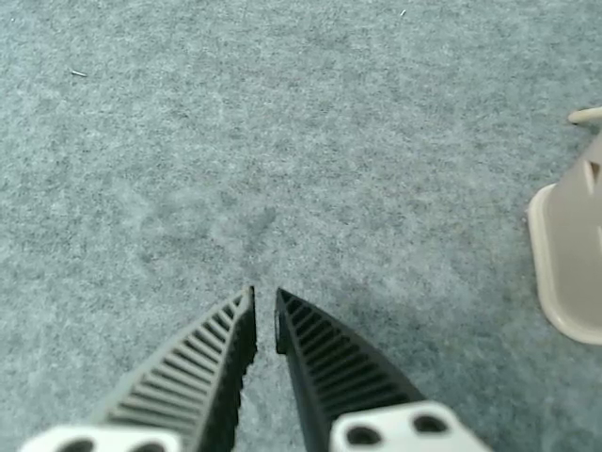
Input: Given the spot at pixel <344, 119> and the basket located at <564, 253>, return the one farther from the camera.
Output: spot at pixel <344, 119>
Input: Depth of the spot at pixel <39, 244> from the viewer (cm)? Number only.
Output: 17.4
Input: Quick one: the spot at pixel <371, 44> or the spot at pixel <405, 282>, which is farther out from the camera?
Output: spot at pixel <371, 44>
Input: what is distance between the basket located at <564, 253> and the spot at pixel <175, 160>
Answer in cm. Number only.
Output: 15.7
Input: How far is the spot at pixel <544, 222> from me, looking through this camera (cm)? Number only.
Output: 16.4
